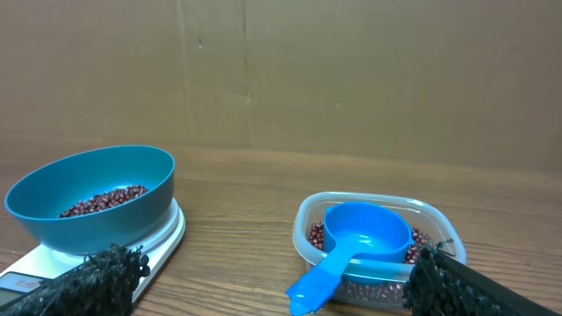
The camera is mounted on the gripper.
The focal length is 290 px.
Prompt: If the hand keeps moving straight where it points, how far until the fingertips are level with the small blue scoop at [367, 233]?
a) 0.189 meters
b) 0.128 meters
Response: a)

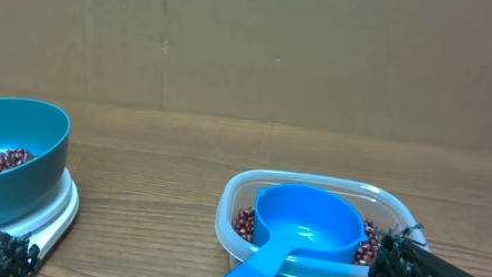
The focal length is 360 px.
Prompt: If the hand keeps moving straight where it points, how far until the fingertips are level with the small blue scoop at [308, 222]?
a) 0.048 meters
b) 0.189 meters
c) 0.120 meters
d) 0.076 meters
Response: b)

